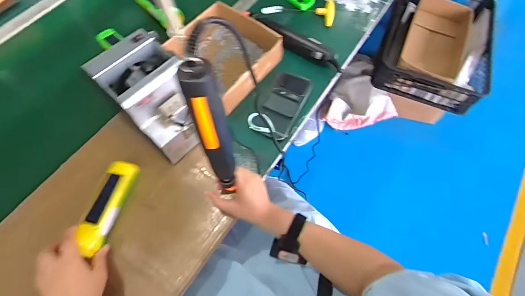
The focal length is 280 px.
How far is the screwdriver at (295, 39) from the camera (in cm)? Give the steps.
Edges: (249, 15), (334, 54)
True size across the line of sight ≈ 21.7 cm
Size in pixels = √((334 - 249)² + (54 - 15)²) = 94 px
Distance = focal length × true size / size in pixels = 280 × 21.7 / 94 = 64.6 cm
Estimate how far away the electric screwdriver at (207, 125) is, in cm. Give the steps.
Edges: (189, 57), (234, 191)
True size across the line of sight ≈ 17.2 cm
Size in pixels = √((234 - 189)² + (191 - 57)²) = 141 px
Distance = focal length × true size / size in pixels = 280 × 17.2 / 141 = 34.2 cm
